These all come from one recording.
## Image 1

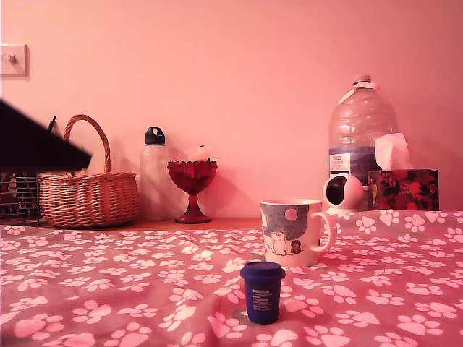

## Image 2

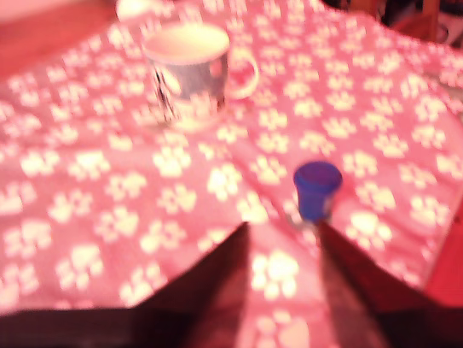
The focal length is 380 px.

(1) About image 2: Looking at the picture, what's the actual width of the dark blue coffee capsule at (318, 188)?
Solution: about 3.1 cm
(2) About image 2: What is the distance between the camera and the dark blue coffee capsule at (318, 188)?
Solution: about 27.2 cm
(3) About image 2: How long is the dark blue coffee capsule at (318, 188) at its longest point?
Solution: about 4.3 cm
